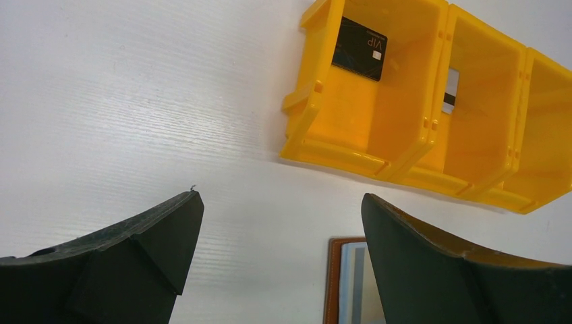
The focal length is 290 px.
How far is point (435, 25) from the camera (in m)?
0.275
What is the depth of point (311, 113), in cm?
23.1
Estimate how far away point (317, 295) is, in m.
0.315
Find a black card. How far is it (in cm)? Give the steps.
Location: (362, 44)
Endpoints: (352, 72), (368, 28)
Apparent span = √((368 - 352)² + (72 - 28)²) = 47 px
True span ≈ 5.3 cm
Distance from the camera = focal length · true span / apparent span = 290 · 5.3 / 47 = 32.7 cm
